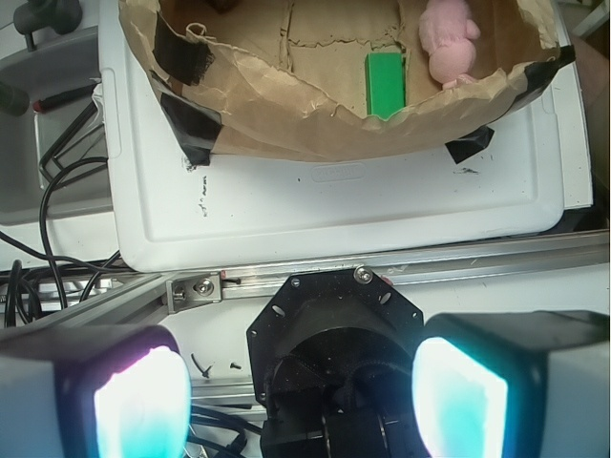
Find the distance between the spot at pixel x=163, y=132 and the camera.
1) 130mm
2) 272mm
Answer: 2) 272mm
